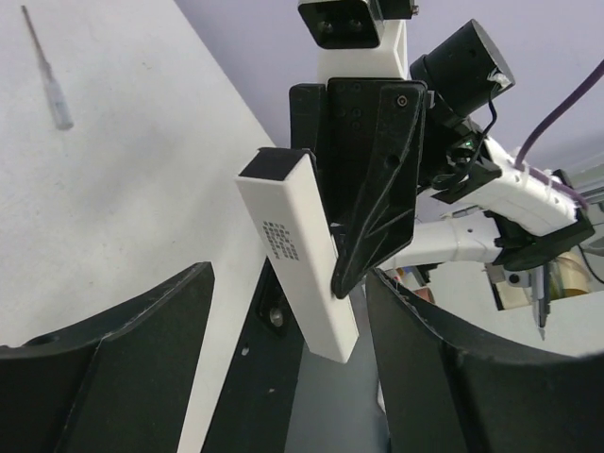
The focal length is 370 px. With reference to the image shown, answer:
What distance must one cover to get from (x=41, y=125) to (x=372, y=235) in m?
0.333

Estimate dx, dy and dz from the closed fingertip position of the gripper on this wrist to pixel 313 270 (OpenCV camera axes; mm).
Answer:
(12, 2, 33)

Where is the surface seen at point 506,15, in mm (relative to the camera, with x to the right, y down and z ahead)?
(329, -343, 584)

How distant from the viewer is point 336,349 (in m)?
0.227

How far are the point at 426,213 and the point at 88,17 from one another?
2.336 feet

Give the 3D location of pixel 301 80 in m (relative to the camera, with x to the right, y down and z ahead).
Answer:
(0.003, -0.282, 0.697)

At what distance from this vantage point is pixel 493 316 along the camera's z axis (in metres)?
2.448

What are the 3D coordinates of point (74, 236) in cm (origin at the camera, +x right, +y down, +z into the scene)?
(-21.0, 0.5, 34.2)

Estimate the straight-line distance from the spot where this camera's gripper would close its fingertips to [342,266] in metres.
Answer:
0.056

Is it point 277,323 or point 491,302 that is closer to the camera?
point 277,323

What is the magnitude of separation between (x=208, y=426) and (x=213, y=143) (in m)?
0.393

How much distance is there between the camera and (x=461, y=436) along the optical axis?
2.53 inches

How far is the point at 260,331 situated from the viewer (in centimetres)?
52.5

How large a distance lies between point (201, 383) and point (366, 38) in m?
0.374

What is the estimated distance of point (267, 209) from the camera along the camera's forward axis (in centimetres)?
16.4

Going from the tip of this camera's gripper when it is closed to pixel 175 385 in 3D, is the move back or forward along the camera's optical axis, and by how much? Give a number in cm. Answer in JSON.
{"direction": "back", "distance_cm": 4.1}

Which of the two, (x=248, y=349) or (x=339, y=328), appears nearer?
(x=339, y=328)

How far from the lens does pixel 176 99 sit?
0.535 meters

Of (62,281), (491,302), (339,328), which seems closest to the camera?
(339,328)

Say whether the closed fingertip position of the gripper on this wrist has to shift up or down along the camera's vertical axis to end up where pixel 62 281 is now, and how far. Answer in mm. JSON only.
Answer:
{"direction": "down", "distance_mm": 27}

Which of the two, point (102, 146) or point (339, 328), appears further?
point (102, 146)

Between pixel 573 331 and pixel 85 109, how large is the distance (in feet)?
8.467

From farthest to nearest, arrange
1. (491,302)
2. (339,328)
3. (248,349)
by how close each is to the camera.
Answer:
(491,302) → (248,349) → (339,328)

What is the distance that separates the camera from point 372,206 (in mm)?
205

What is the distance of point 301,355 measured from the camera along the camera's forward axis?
591 millimetres

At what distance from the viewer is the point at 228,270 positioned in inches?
20.18

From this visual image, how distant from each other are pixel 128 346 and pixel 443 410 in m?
0.065
